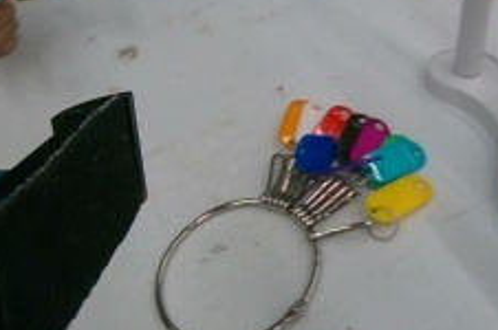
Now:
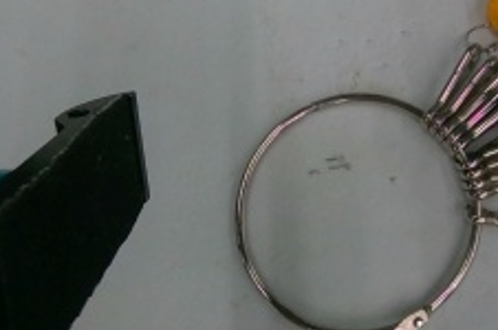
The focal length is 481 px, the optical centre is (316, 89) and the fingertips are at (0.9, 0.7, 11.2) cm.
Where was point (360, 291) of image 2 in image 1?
[256, 313]
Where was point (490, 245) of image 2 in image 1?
[330, 251]
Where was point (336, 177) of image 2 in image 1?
[220, 257]
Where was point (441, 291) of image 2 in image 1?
[309, 289]
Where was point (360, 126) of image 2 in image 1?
[227, 224]
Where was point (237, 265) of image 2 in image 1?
out of view
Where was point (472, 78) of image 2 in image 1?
[285, 170]
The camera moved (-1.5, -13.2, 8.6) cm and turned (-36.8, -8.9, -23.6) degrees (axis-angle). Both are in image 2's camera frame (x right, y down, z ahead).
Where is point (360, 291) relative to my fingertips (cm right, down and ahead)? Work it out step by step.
Match in image 1: (256, 313)
Lens distortion: small
Corrected for the turn = (256, 313) rotated by (36.8, 8.9, 23.6) degrees = (317, -29)
Disparity in y = -29 - 291 = -320 px
Pixels from centre = -29 - 89 = -118 px
Depth = (focal length * move down - pixels from centre * move ahead) / disparity = (481 * (-13.2) - (-118) * 8.6) / (-320) = (-6349.2 - (-1014.8)) / (-320) = -5334.4 / (-320) = 16.7 cm
Right of the camera = (x - centre x) * depth / focal length = (360 - 316) * 16.7 / 481 = 1.5 cm
Down from the camera = (y - centre y) * depth / focal length = (291 - 89) * 16.7 / 481 = 7.0 cm
From the fingertips = (right, down, depth) - fingertips = (1.5, 7.0, 16.7) - (0.9, 0.7, 11.2) = (0.6, 6.3, 5.5) cm
Between the fingers? no
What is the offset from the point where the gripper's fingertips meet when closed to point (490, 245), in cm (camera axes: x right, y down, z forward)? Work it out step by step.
Match in image 1: (330, 251)
Lens distortion: small
Corrected for the turn = (330, 251) rotated by (36.8, 8.9, 23.6) degrees = (404, -52)
Disparity in y = -52 - 245 = -297 px
Pixels from centre = -52 - 89 = -141 px
Depth = (focal length * move down - pixels from centre * move ahead) / disparity = (481 * (-13.2) - (-141) * 8.6) / (-297) = (-6349.2 - (-1212.6)) / (-297) = -5136.6 / (-297) = 17.3 cm
Right of the camera = (x - centre x) * depth / focal length = (490 - 316) * 17.3 / 481 = 6.3 cm
Down from the camera = (y - centre y) * depth / focal length = (245 - 89) * 17.3 / 481 = 5.6 cm
From the fingertips = (right, down, depth) - fingertips = (6.3, 5.6, 17.3) - (0.9, 0.7, 11.2) = (5.4, 4.9, 6.1) cm
Between the fingers? no
